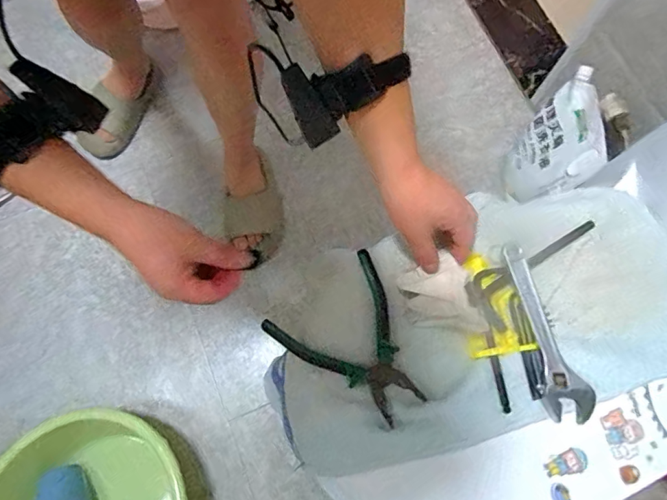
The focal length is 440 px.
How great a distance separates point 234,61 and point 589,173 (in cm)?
58.8

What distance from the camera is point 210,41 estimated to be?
23.53 inches

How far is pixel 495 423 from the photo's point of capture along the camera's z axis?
18.21 inches

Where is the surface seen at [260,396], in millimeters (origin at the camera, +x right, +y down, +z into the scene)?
(-140, 283, 854)

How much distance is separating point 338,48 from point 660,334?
1.491ft

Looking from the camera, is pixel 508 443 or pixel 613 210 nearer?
pixel 508 443

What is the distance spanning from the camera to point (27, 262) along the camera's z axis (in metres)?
0.926

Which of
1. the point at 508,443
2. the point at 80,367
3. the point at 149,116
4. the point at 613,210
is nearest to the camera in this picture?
the point at 508,443

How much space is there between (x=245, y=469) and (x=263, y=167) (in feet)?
1.989

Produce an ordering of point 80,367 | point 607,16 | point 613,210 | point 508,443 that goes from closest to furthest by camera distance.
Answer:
point 508,443
point 613,210
point 607,16
point 80,367

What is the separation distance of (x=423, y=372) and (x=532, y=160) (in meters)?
0.566

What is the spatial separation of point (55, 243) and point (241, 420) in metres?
0.547

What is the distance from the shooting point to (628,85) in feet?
2.520

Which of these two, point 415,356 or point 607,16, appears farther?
point 607,16

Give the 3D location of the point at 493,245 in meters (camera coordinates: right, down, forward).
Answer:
(0.185, -0.005, 0.513)

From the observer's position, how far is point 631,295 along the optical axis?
0.493 m

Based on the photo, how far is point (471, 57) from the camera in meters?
1.060

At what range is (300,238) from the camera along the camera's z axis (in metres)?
0.947

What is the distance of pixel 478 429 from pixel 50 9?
2.622 feet

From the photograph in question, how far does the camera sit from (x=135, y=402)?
2.755ft

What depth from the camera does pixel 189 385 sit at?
86.4cm

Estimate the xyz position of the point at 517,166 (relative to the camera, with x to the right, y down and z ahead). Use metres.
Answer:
(0.372, -0.168, 0.894)

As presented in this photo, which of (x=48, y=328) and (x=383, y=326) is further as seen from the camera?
(x=48, y=328)
